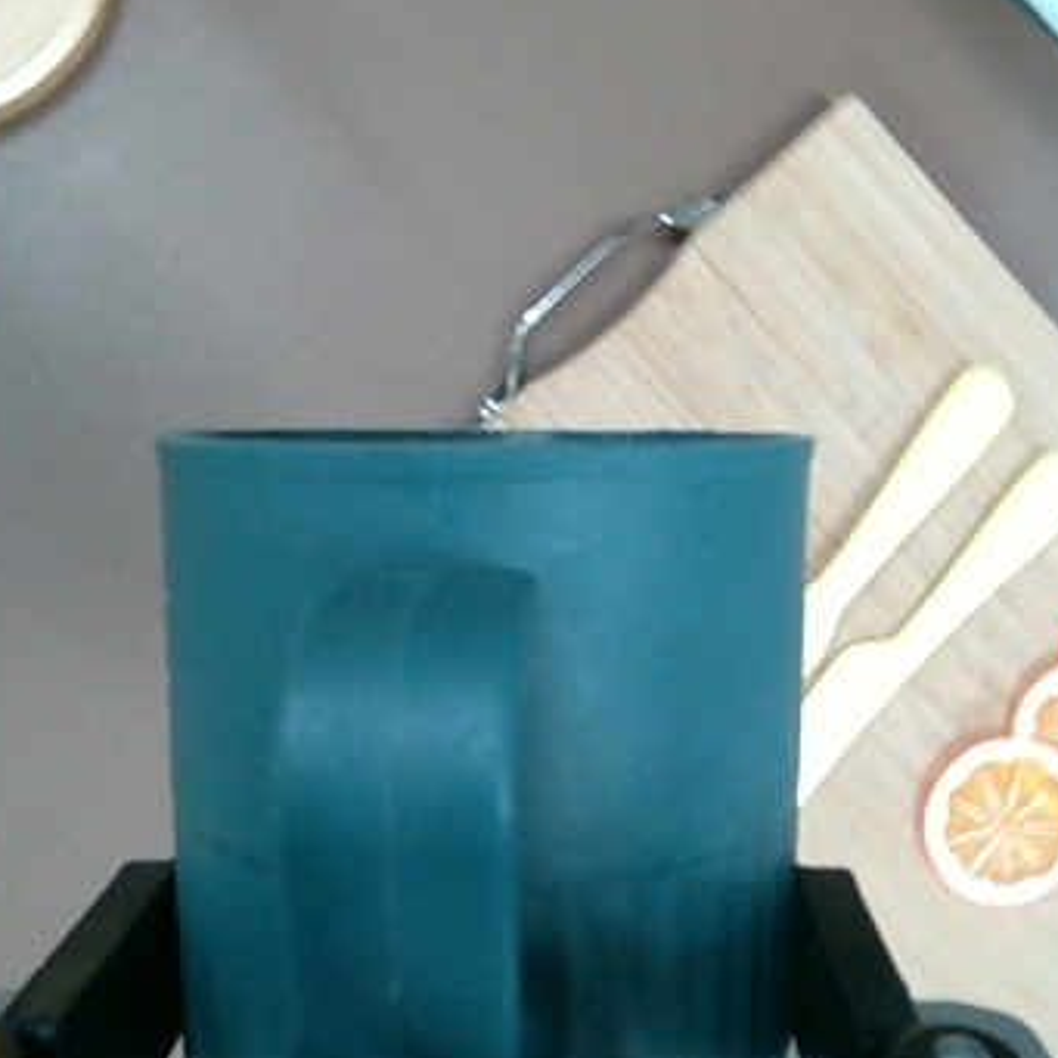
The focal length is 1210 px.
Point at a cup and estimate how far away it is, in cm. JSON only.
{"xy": [485, 668], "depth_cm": 9.7}
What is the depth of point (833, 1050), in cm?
12.8
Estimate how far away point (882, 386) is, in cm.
41.8
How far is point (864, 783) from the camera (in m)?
0.406
